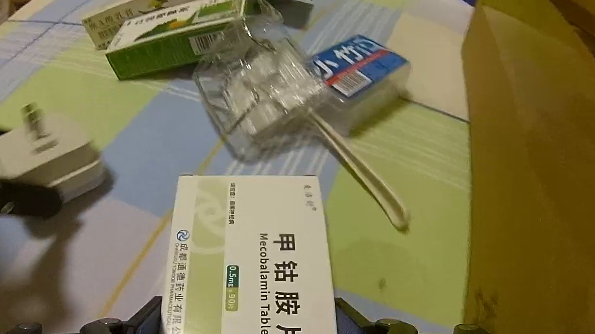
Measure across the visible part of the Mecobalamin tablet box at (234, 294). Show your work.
True size ≈ 6.3 cm
Edges: (163, 294), (333, 294)
Size in pixels = 333 - 163 = 170 px
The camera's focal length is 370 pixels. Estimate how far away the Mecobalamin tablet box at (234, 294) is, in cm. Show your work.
Depth = focal length * true size / size in pixels = 370 * 6.3 / 170 = 13.7 cm
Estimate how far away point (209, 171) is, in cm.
21.8
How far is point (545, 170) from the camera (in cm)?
10.9
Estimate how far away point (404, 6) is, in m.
0.355
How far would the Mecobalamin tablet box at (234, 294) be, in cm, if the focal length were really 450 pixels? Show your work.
Depth = focal length * true size / size in pixels = 450 * 6.3 / 170 = 16.7 cm
